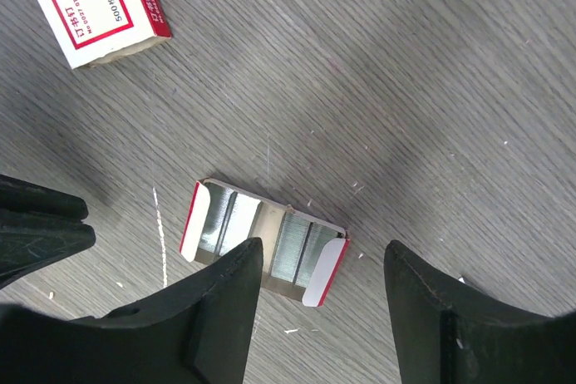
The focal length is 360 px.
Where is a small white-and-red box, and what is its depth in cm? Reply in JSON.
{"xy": [105, 29], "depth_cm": 13.4}
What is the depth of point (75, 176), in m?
0.170
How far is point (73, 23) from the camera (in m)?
0.134
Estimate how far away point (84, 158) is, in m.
0.167
